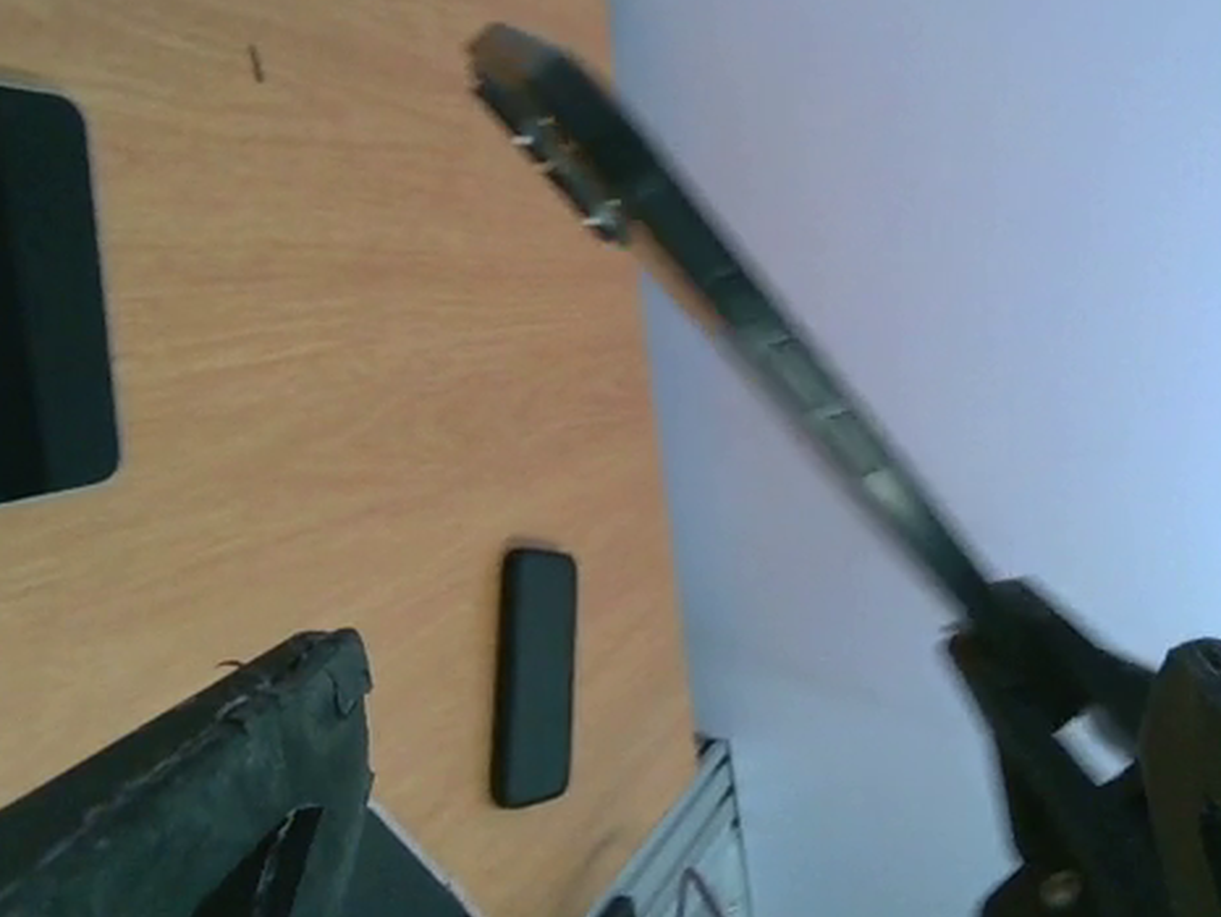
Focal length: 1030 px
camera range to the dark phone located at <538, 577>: 64 cm
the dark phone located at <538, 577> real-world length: 15 cm
